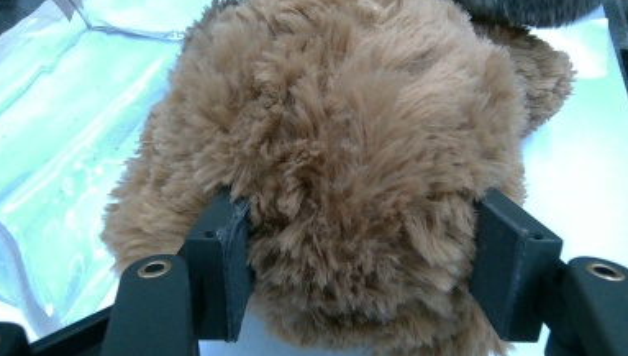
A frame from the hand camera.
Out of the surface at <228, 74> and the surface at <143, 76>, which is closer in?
the surface at <228, 74>

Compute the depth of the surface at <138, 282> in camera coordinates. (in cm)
~6.4 centimetres

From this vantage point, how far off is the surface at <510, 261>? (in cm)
~7.3 centimetres

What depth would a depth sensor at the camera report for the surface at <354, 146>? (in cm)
~8.1 centimetres

